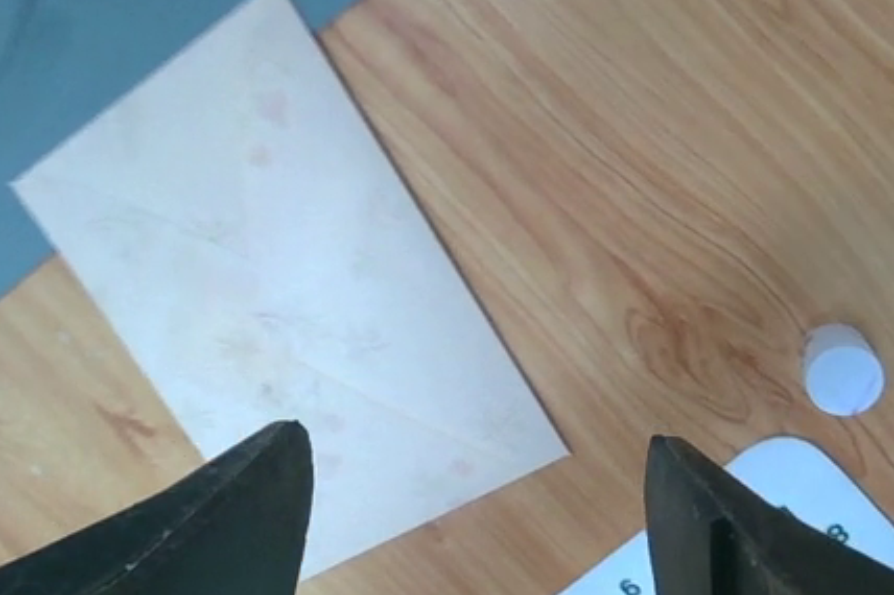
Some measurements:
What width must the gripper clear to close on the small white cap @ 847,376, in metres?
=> About 0.02 metres.
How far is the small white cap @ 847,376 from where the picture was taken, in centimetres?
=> About 23 centimetres.
